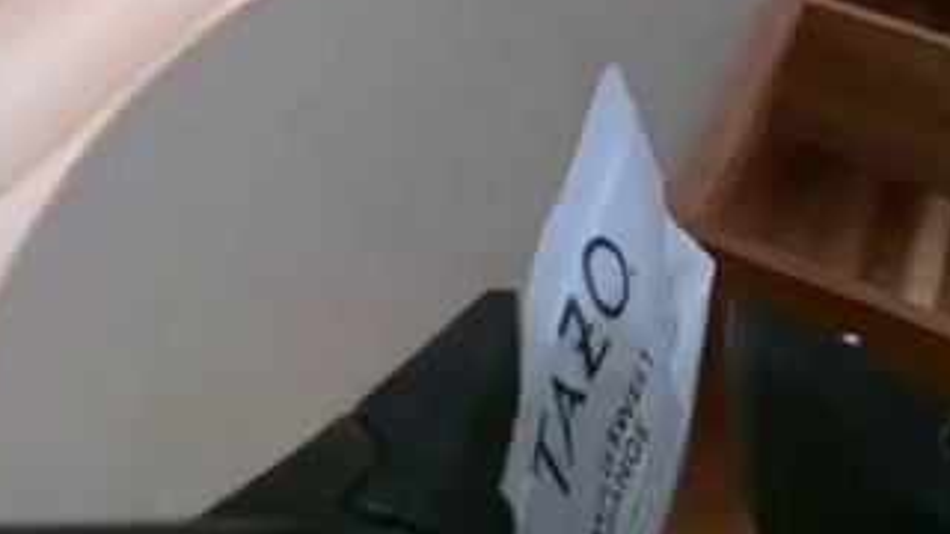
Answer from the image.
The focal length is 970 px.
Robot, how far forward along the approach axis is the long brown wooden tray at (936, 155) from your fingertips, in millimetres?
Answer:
110 mm
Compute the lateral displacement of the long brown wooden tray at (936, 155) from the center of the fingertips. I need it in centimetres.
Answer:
7.9 cm right
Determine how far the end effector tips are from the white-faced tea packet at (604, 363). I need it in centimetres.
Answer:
0.7 cm
